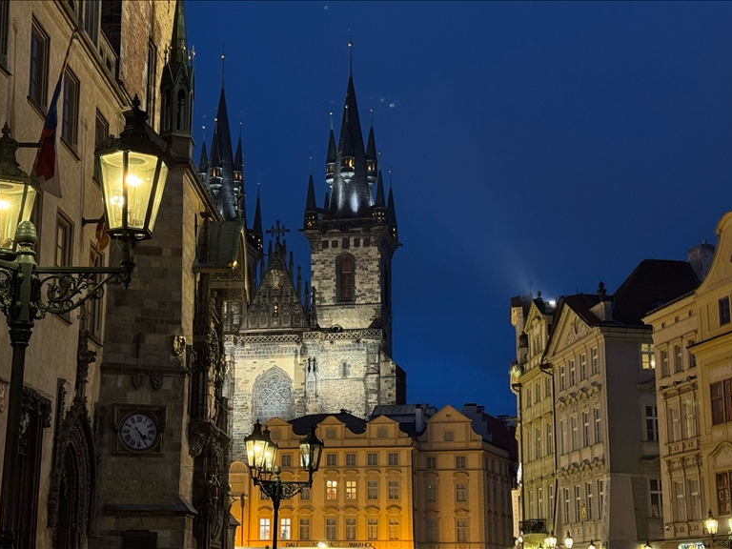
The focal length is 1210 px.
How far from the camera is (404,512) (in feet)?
258

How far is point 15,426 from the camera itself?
850 cm

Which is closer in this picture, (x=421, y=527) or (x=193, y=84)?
(x=193, y=84)

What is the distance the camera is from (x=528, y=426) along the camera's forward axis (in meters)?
56.1

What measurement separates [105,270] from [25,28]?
35.8 ft

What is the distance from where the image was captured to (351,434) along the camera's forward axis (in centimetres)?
7950

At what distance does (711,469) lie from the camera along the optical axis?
35.3 meters

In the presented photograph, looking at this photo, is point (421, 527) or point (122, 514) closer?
point (122, 514)

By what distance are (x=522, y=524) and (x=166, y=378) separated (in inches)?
1254

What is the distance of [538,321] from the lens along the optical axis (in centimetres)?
5374

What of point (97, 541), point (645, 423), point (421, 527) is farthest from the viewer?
point (421, 527)

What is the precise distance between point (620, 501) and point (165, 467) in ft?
78.7

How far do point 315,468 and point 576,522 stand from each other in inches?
1136

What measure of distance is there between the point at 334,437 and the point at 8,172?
70.3 m

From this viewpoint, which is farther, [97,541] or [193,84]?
[193,84]

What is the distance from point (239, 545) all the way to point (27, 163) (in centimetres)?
6075

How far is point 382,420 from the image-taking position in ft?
260

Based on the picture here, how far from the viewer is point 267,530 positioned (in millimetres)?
78349

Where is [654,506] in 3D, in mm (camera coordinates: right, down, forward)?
(10446, 8414, 44127)

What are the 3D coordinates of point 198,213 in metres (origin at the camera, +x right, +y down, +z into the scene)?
(-3.84, -1.39, 27.62)

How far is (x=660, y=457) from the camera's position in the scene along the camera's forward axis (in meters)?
41.4

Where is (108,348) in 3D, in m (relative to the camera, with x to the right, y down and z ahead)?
(-5.20, 1.49, 24.22)

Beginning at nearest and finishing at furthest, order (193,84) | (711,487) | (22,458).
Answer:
(22,458) < (193,84) < (711,487)
